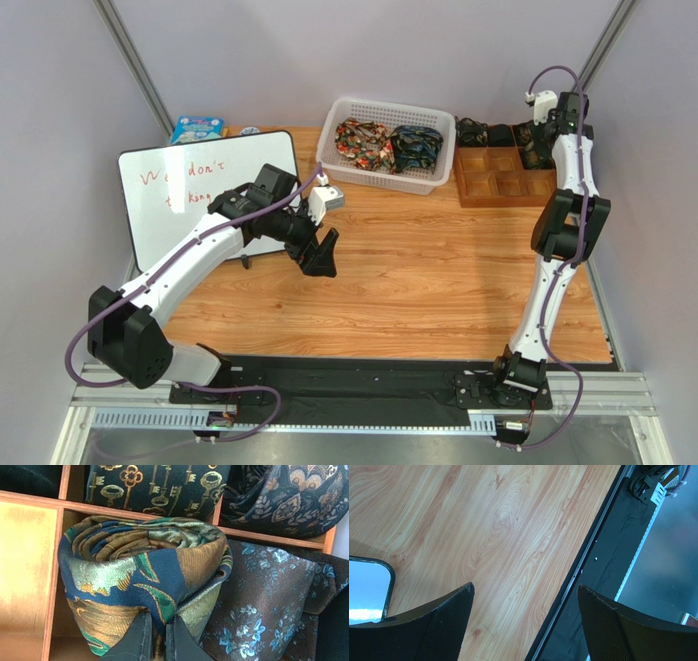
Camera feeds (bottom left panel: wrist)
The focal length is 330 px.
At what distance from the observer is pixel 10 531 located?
0.649ft

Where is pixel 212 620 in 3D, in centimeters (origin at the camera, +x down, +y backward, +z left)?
(3.4, -19.1, -2.2)

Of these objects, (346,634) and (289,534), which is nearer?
(346,634)

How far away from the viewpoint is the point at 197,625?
14.6 cm

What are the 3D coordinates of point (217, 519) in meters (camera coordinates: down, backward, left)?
(-0.025, -0.197, -0.025)

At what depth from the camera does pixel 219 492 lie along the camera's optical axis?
17.5 centimetres

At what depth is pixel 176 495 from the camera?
17.2 cm

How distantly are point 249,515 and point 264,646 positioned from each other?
7.5cm

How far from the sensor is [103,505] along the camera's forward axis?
173 mm

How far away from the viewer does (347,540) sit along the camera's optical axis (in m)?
0.222

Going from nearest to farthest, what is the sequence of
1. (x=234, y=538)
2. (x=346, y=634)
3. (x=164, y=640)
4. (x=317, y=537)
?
(x=164, y=640)
(x=346, y=634)
(x=234, y=538)
(x=317, y=537)

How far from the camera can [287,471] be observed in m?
0.182

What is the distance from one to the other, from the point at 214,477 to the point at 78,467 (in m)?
0.076

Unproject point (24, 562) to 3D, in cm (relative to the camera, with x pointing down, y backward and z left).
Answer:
(0.0, -20.2, 9.4)

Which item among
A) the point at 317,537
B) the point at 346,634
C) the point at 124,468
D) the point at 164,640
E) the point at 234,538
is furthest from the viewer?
the point at 317,537

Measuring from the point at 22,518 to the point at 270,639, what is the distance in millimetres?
163

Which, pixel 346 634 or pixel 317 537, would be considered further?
pixel 317 537

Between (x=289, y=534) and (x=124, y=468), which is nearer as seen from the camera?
(x=124, y=468)

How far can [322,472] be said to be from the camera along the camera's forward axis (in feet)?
0.623

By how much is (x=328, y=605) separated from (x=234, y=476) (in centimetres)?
10.6

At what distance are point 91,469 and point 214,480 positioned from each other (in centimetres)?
6.1

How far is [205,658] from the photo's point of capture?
9.2cm

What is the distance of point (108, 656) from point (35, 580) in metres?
0.133
